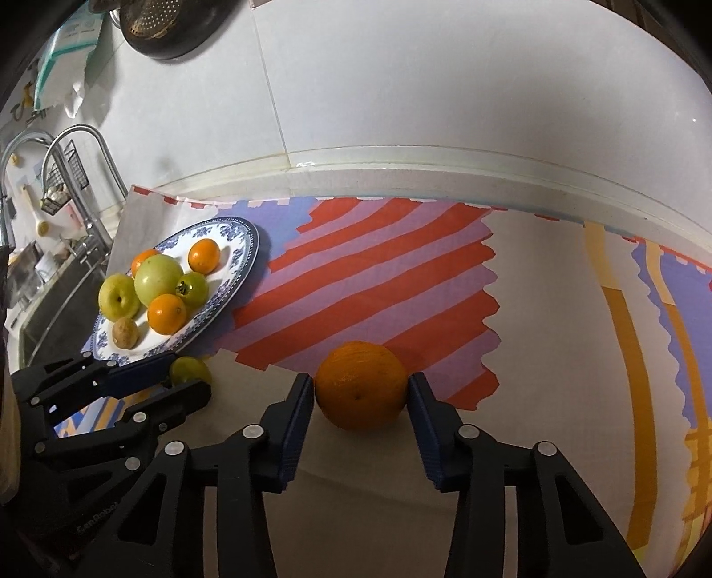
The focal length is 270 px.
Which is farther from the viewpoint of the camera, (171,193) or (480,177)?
(171,193)

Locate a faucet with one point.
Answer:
(112, 166)

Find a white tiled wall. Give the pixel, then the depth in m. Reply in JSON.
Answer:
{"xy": [445, 89], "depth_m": 0.169}

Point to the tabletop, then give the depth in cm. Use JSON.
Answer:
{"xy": [356, 498], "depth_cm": 10.2}

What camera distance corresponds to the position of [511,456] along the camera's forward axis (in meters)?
0.07

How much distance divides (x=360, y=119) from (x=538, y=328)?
0.23 m

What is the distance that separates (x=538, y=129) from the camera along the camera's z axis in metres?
0.16

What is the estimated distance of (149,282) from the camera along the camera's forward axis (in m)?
0.18

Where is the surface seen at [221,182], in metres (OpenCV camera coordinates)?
(-0.183, -0.163, 0.303)

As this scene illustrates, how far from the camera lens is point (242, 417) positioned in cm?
13.5

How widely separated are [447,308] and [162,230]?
0.38 m

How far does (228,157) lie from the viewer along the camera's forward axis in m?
0.28

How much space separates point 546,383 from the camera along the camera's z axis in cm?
12.2

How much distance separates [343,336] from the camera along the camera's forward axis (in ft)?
0.54

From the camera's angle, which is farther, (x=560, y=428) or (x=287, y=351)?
(x=287, y=351)

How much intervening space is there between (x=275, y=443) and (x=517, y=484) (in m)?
0.08

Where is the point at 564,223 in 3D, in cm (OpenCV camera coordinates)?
(19.0, -7.7, 19.5)

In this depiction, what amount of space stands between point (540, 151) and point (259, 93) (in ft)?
0.93

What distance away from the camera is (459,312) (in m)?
0.16

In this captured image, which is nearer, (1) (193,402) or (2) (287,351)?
(1) (193,402)
